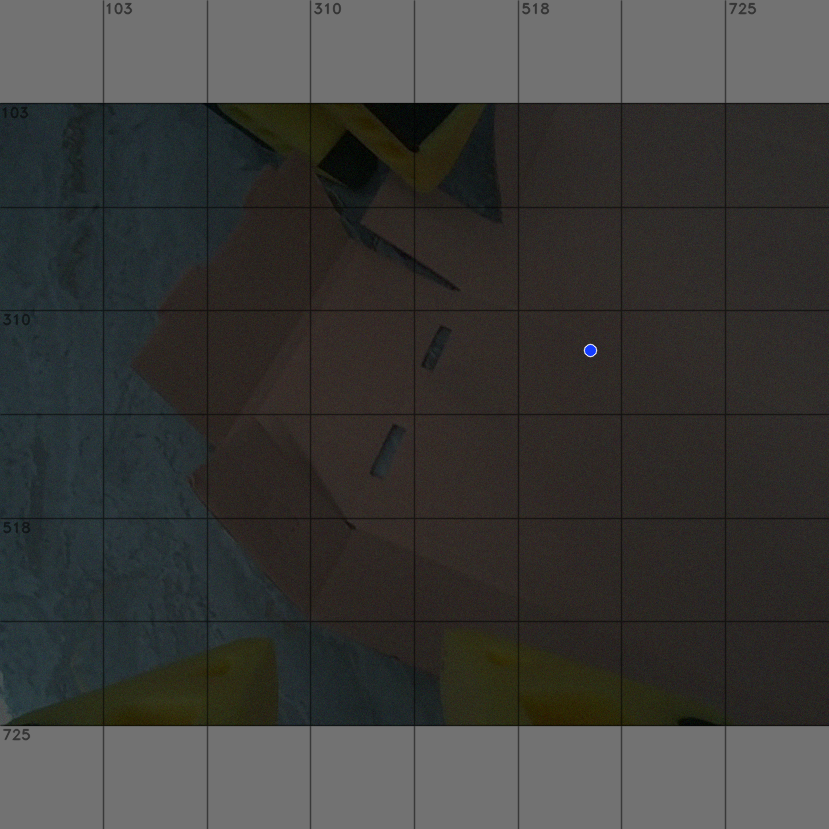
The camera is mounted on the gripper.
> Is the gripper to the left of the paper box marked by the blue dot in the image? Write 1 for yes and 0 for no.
1
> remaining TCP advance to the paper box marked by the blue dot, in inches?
5.3 inches
